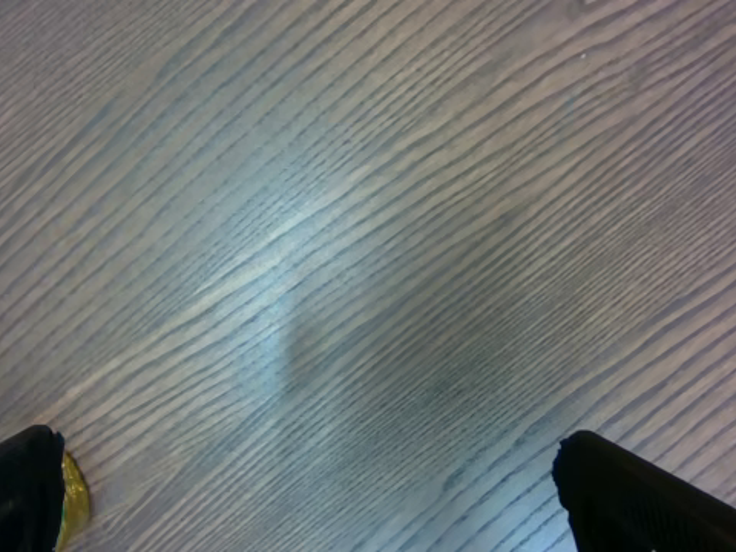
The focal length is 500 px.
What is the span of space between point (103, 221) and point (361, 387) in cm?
17.3

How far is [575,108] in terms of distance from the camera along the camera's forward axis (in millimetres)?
280

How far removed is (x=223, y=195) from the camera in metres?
0.273

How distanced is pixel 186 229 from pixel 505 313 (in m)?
0.182

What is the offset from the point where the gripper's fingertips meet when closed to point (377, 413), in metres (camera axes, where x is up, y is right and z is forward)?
(-0.041, 0.014, 0.179)

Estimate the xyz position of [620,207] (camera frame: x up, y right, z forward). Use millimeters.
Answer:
(37, 135, 279)

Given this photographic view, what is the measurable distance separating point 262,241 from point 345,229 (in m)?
0.047

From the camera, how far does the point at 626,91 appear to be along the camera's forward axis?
28.1 cm

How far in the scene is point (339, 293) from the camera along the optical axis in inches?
10.79

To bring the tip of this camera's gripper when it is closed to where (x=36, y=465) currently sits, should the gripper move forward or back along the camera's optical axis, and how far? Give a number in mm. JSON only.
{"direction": "back", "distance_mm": 17}

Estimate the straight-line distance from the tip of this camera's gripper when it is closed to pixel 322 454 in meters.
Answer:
0.190

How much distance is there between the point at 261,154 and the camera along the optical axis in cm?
27.4

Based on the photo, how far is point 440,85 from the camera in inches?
10.93

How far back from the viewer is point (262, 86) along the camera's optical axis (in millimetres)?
275

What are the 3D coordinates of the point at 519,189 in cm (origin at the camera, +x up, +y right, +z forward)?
(4.7, 8.1, 27.8)

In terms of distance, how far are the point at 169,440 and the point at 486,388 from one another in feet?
0.584

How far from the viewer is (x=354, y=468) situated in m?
0.273

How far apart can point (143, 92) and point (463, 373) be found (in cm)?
23.9

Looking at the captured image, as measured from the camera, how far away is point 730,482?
0.279 meters

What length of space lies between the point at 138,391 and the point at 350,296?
0.131 meters

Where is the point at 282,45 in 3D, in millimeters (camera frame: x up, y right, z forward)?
(130, -48, 276)

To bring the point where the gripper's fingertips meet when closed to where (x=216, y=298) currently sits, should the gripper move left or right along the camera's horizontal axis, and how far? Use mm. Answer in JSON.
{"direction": "left", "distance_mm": 76}
